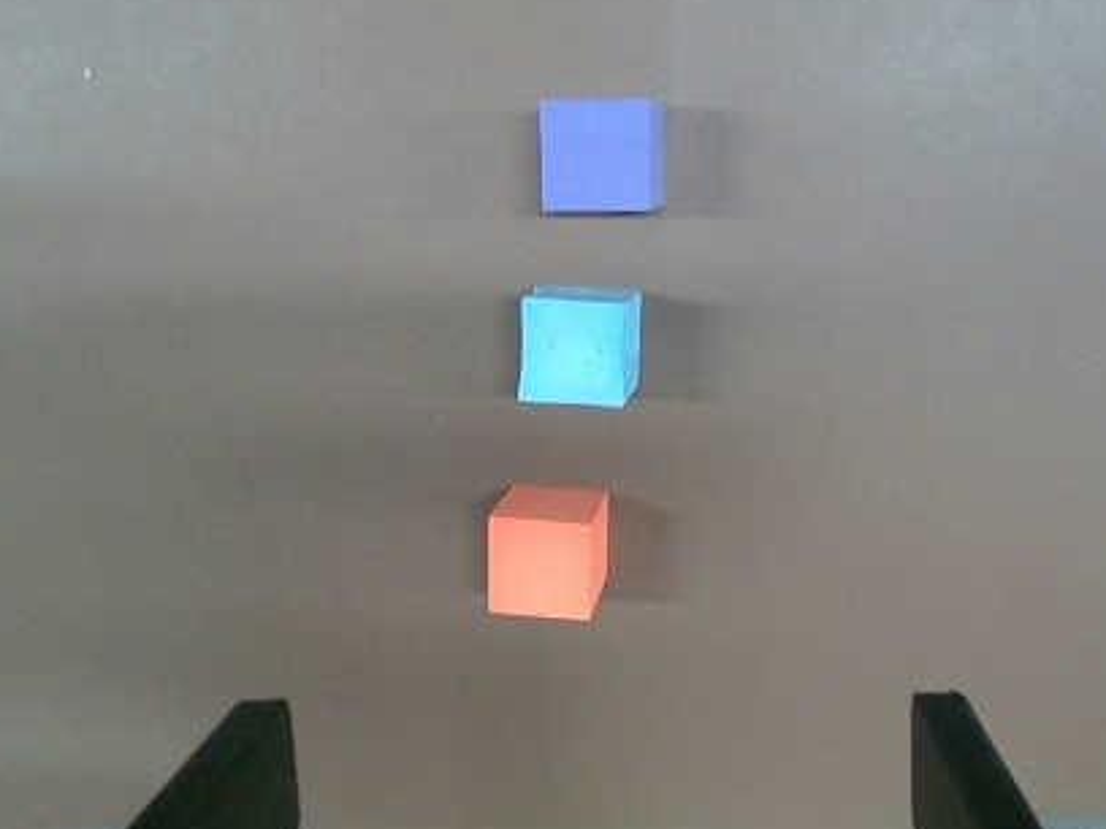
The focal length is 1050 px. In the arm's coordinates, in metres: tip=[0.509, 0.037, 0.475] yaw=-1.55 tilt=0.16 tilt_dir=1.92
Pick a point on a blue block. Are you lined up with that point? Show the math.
Blue block: at (578, 329)
Going straight down, the gripper lands at: (766, 300)
Error right in the image ≈ -0.101 m
Error up in the image ≈ -0.010 m
Image right, in the arm's axes = (cos(yaw), sin(yaw)) = (cos(-1.55), sin(-1.55)) = (0.021, -1.000)
Image up, in the arm's axes = (-sin(yaw), cos(yaw)) = (1.000, 0.021)
Move = error right × image right + error up × image up = -0.101 × (0.021, -1.000) + (-0.010) × (1.000, 0.021) = (-0.012, 0.101) m
New position = tip + move = (0.509, 0.037) + (-0.012, 0.101) = (0.497, 0.138) m
Distance to move = √((-0.012)² + 0.101²) = 0.102 m
Lined up (within 0.02 m)? 0.102 ≥ 0.02, so no
